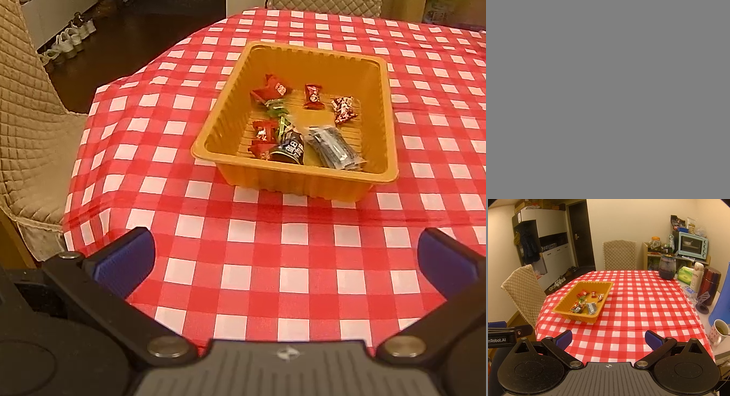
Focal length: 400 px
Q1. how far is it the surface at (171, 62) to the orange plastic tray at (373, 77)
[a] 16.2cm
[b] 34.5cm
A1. [b]

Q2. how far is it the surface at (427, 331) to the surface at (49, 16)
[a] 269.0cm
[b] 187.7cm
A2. [a]

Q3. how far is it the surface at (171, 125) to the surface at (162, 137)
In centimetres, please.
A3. 2.7cm

